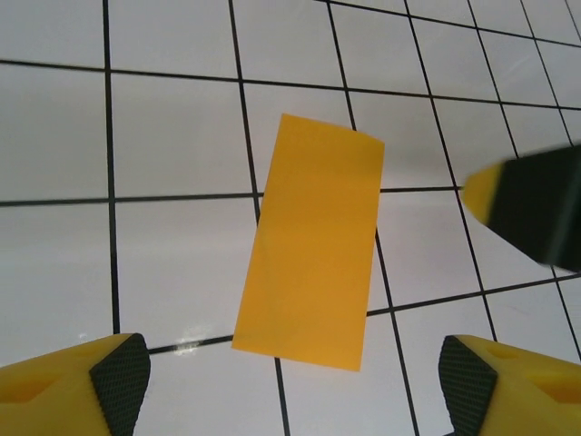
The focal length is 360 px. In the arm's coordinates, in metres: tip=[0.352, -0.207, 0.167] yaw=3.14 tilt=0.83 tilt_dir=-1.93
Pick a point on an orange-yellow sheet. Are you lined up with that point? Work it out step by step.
Orange-yellow sheet: at (303, 308)
Spot straight below the gripper: (206, 340)
Error right in the image ≈ 0.068 m
Error up in the image ≈ 0.022 m
Image right, in the arm's axes = (cos(yaw), sin(yaw)) = (cos(3.14), sin(3.14)) = (-1.000, 0.002)
Image up, in the arm's axes = (-sin(yaw), cos(yaw)) = (-0.002, -1.000)
Move = error right * image right + error up * image up = 0.068 * (-1.000, 0.002) + 0.022 * (-0.002, -1.000) = (-0.068, -0.022) m
Goal = tip + move = (0.352, -0.207) + (-0.068, -0.022) = (0.284, -0.229) m
Length of the move = sqrt((-0.068)^2 + (-0.022)^2) = 0.071 m
Lined up (within 0.02 m)? 0.071 >= 0.02, so no
